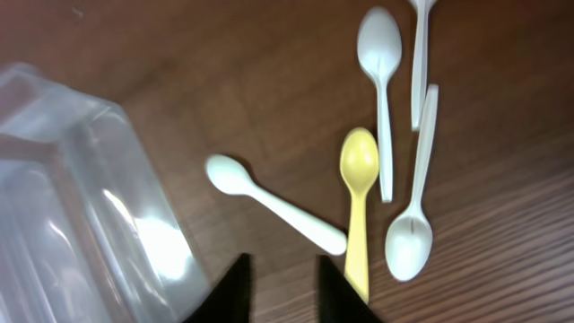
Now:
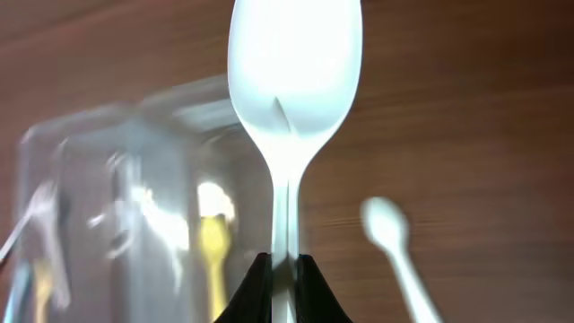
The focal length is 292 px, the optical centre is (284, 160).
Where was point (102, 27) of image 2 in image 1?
out of view
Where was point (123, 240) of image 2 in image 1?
[22, 272]
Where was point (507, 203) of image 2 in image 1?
[324, 95]
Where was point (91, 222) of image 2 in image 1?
out of view
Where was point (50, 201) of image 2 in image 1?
out of view
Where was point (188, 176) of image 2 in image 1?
[54, 188]
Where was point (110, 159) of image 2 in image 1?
out of view
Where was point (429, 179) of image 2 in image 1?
[253, 102]
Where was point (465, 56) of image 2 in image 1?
out of view
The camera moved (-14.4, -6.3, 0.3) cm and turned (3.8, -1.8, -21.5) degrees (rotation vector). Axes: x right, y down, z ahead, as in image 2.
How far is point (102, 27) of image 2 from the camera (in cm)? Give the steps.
Same point in image 1: out of view, so can't triangulate
Depth ≈ 42.3 cm
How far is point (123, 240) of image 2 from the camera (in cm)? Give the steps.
Same point in image 1: (22, 272)
Lens distortion: small
With the camera's turn undone = (22, 272) rotated by (-3.8, 1.8, 21.5) degrees = (8, 189)
Disparity in x = 8 - 123 = -115 px
Pixels from centre = 8 - 284 = -276 px
Depth = (focal length * move right - pixels from centre * move ahead) / disparity = (292 * (-14.4) - (-276) * 0.3) / (-115) = (-4204.8 - (-82.8)) / (-115) = -4122 / (-115) = 35.8 cm
